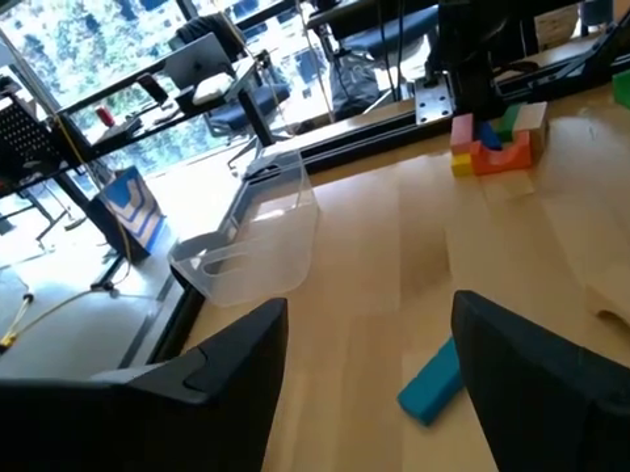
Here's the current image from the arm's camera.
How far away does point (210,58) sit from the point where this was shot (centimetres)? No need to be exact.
about 217 cm
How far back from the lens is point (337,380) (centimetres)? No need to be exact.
about 34 cm
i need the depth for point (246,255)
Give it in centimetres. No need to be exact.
about 43 cm
